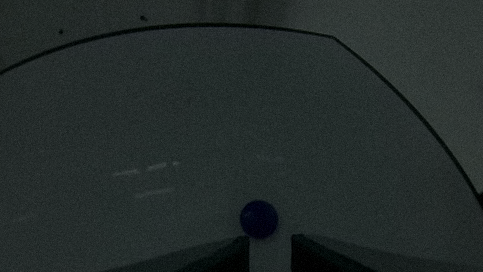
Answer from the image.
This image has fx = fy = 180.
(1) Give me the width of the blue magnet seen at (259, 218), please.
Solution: About 1.1 in
